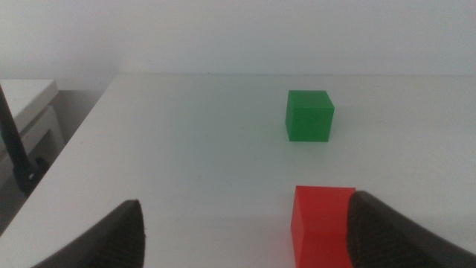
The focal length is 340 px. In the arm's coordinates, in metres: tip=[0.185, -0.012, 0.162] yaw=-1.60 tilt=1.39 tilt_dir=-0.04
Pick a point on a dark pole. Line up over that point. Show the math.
Dark pole: pixel (15, 141)
Spot straight below the gripper: below the picture
Gap right in the picture ≈ -0.288 m
Gap up in the picture ≈ 0.288 m
Picture right, in the arm's axes = (cos(yaw), sin(yaw)) = (cos(-1.60), sin(-1.60)) = (-0.029, -1.000)
Picture up, in the arm's axes = (-sin(yaw), cos(yaw)) = (1.000, -0.029)
Move = gap right × picture right + gap up × picture up = -0.288 × (-0.029, -1.000) + 0.288 × (1.000, -0.029) = (0.296, 0.280) m
Target = tip + move = (0.185, -0.012) + (0.296, 0.280) = (0.481, 0.268) m
Distance to move = √(0.296² + 0.280²) = 0.407 m
Lined up already (within 0.02 m)? 0.407 ≥ 0.02, so no
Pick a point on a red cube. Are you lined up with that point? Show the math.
Red cube: pixel (320, 224)
Spot straight below the gripper: below the picture
Gap right in the picture ≈ 0.060 m
Gap up in the picture ≈ 0.091 m
Picture right, in the arm's axes = (cos(yaw), sin(yaw)) = (cos(-1.60), sin(-1.60)) = (-0.029, -1.000)
Picture up, in the arm's axes = (-sin(yaw), cos(yaw)) = (1.000, -0.029)
Move = gap right × picture right + gap up × picture up = 0.060 × (-0.029, -1.000) + 0.091 × (1.000, -0.029) = (0.089, -0.063) m
Target = tip + move = (0.185, -0.012) + (0.089, -0.063) = (0.274, -0.075) m
Distance to move = √(0.089² + (-0.063)²) = 0.109 m
Lined up (within 0.02 m)? 0.109 ≥ 0.02, so no
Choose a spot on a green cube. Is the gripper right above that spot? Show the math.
Green cube: pixel (310, 115)
Spot straight below the gripper: below the picture
Gap right in the picture ≈ 0.095 m
Gap up in the picture ≈ 0.297 m
Picture right, in the arm's axes = (cos(yaw), sin(yaw)) = (cos(-1.60), sin(-1.60)) = (-0.029, -1.000)
Picture up, in the arm's axes = (-sin(yaw), cos(yaw)) = (1.000, -0.029)
Move = gap right × picture right + gap up × picture up = 0.095 × (-0.029, -1.000) + 0.297 × (1.000, -0.029) = (0.294, -0.104) m
Target = tip + move = (0.185, -0.012) + (0.294, -0.104) = (0.479, -0.116) m
Distance to move = √(0.294² + (-0.104)²) = 0.312 m
Lined up (within 0.02 m)? 0.312 ≥ 0.02, so no
